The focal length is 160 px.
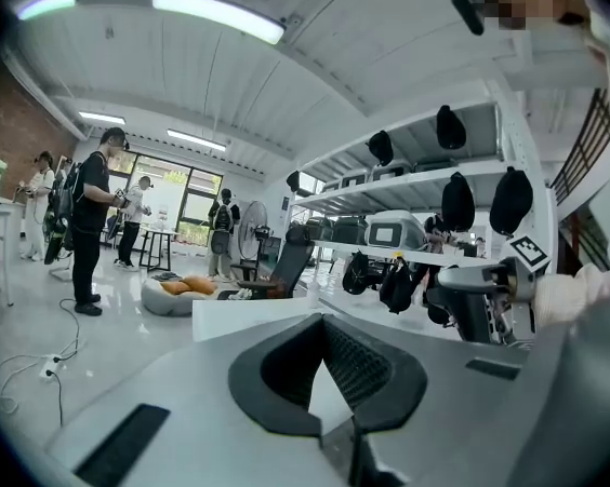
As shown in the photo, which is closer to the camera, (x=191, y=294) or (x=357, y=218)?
(x=357, y=218)

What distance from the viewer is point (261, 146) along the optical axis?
2886 mm

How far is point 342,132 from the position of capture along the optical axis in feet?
6.928

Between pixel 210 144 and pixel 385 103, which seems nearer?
pixel 385 103

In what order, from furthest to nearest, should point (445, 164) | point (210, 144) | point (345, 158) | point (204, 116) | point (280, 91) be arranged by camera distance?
point (210, 144) → point (204, 116) → point (280, 91) → point (345, 158) → point (445, 164)

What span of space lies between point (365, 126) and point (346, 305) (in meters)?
2.149

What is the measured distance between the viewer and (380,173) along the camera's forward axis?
1052 mm

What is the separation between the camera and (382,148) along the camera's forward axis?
34.01 inches

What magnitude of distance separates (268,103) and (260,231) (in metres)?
1.912

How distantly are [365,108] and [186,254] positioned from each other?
4.613m

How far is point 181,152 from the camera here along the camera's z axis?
3.353 m

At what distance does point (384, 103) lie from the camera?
4.867ft

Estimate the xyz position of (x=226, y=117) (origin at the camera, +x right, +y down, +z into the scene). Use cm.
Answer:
(-139.8, -217.4, 227.0)

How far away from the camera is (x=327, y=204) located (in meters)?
1.593

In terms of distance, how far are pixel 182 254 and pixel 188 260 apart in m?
0.326

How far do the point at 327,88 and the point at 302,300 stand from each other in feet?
6.896

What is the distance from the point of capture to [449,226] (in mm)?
570

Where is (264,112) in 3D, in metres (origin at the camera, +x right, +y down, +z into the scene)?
(-0.676, -2.066, 2.143)

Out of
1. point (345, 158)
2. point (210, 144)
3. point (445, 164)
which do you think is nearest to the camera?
point (445, 164)

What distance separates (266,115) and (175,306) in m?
2.922

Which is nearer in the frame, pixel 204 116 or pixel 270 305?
pixel 270 305

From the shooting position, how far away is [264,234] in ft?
6.757

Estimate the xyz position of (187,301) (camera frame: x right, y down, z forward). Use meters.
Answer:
(-1.267, 0.632, 1.530)
